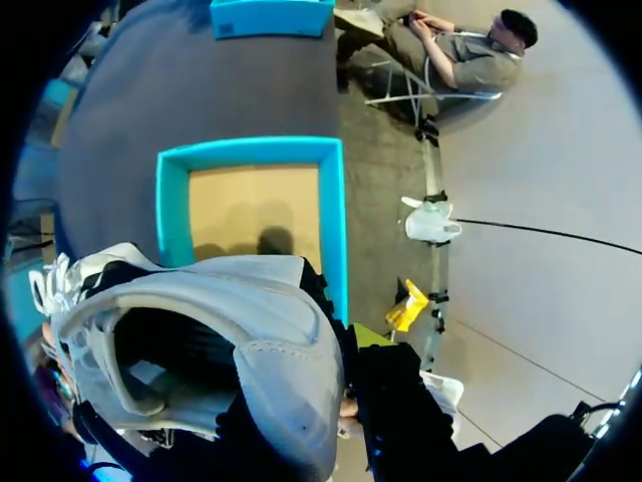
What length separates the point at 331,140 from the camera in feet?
0.99

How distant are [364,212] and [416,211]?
1.326 feet

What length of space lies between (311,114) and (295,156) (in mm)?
145

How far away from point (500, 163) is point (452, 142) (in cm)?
41.9

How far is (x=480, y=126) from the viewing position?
911 mm

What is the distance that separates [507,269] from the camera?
0.97 m

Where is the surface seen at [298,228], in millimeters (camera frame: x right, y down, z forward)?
(-78, -39, 443)

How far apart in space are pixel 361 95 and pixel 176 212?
141.6 centimetres

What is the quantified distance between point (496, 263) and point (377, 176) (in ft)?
3.19

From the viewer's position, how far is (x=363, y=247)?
1365mm

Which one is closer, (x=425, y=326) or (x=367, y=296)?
(x=367, y=296)

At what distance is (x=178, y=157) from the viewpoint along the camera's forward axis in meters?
0.24

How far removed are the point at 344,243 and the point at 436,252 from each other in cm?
148.3

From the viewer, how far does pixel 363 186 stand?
4.270 ft

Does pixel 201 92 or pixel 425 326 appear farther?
pixel 425 326

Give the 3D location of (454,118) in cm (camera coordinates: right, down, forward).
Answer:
(82.5, -88.3, 108.9)

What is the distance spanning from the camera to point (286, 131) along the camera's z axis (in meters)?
0.41

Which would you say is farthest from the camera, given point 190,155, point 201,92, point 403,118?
point 403,118

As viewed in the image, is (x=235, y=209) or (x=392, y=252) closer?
(x=235, y=209)

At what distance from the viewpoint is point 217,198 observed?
1.247 ft

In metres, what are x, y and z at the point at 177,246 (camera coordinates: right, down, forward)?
(-0.279, -0.001, 0.297)

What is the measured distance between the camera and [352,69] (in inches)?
43.44

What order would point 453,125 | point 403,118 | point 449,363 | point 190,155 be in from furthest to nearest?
point 449,363 → point 403,118 → point 453,125 → point 190,155
